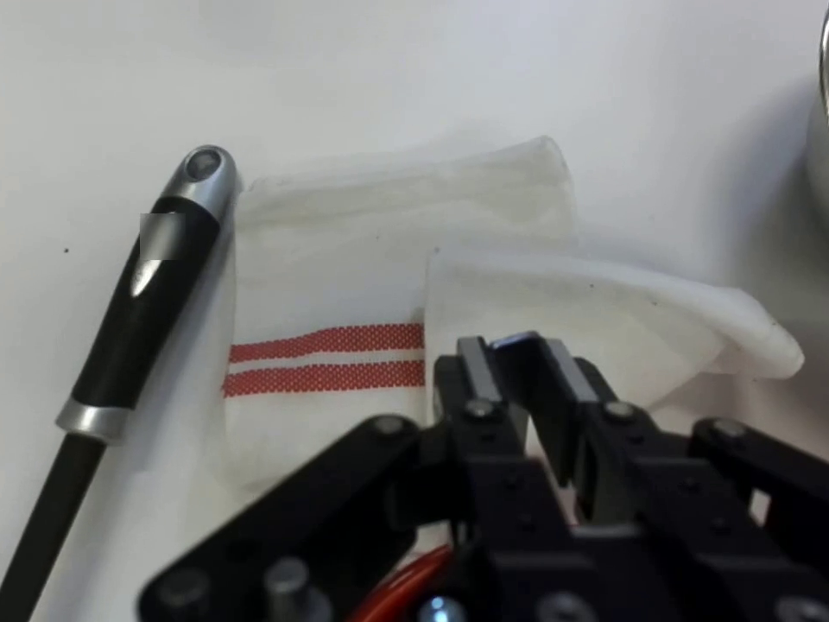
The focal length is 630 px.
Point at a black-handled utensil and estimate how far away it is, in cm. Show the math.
Location: (174, 249)
Edge pixels: (8, 566), (224, 150)
Span in the image = √((224 − 8)² + (566 − 150)²) = 469 px
True span ≈ 17.5 cm
Depth = focal length × true span ÷ span in the image = 630 × 17.5 ÷ 469 = 23.5 cm
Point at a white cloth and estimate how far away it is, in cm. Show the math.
Location: (658, 326)
Edge pixels: (426, 309), (796, 341)
Span in the image = √((796 − 426)² + (341 − 309)²) = 371 px
True span ≈ 13.3 cm
Depth = focal length × true span ÷ span in the image = 630 × 13.3 ÷ 371 = 22.6 cm
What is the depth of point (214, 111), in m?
0.291
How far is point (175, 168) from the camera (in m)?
0.283
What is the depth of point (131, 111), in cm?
29.0
